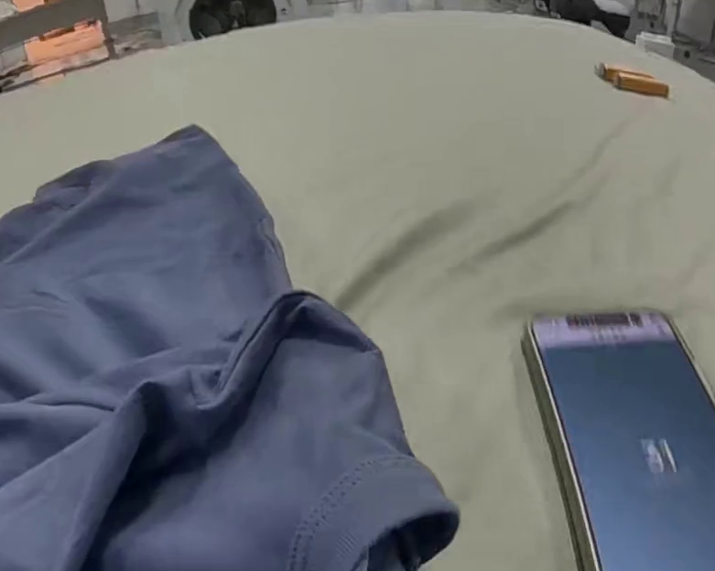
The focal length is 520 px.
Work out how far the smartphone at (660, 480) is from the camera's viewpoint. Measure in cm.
About 15.3 cm
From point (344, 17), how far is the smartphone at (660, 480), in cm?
About 101.8 cm
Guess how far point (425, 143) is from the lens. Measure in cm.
About 40.0 cm
